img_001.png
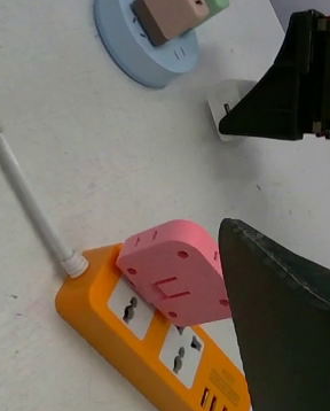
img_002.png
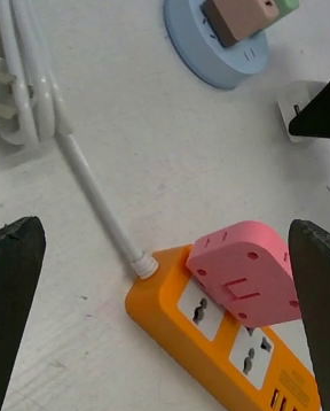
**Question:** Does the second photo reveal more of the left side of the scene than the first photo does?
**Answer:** yes

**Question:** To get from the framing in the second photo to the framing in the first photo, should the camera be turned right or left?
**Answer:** right

